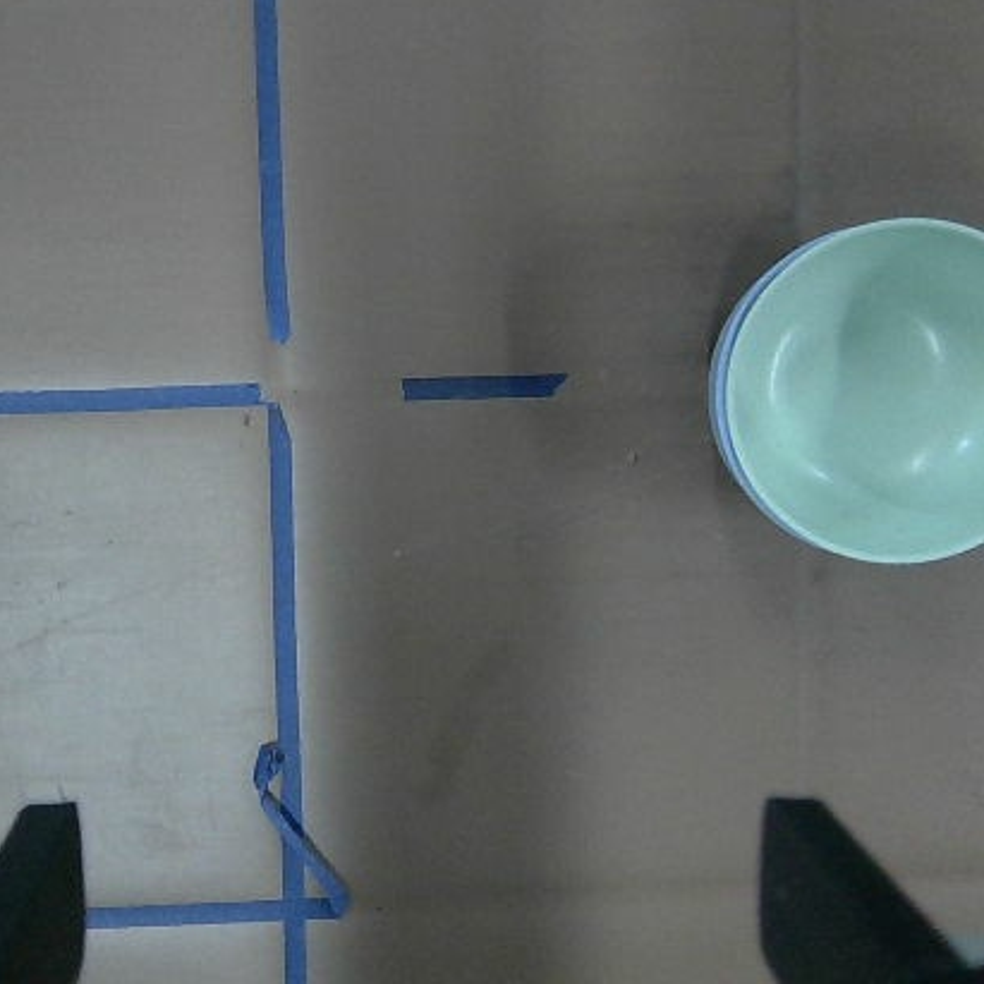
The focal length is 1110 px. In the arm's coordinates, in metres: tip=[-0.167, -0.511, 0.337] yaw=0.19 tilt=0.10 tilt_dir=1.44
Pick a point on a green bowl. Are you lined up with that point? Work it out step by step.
Green bowl: at (896, 379)
Where the gripper would land: (353, 531)
Offset right in the picture ≈ 0.236 m
Offset up in the picture ≈ 0.063 m
Picture right, in the arm's axes = (cos(yaw), sin(yaw)) = (cos(0.19), sin(0.19)) = (0.982, 0.189)
Picture up, in the arm's axes = (-sin(yaw), cos(yaw)) = (-0.189, 0.982)
Move = offset right · picture right + offset up · picture up = 0.236 · (0.982, 0.189) + 0.063 · (-0.189, 0.982) = (0.220, 0.106) m
Goal = tip + move = (-0.167, -0.511) + (0.220, 0.106) = (0.053, -0.405) m
Length of the move = √(0.220² + 0.106²) = 0.244 m
Lined up (within 0.02 m)? 0.244 ≥ 0.02, so no
